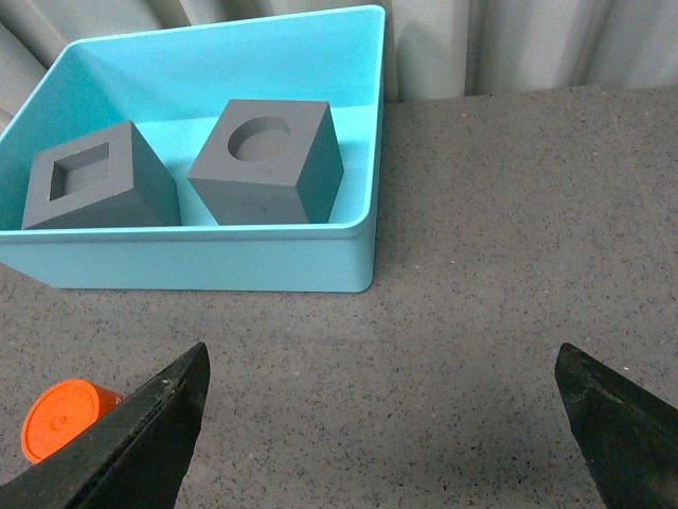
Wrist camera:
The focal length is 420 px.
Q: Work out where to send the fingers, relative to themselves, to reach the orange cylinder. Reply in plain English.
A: Move 0.160 meters left, 0.120 meters down and 0.080 meters forward.
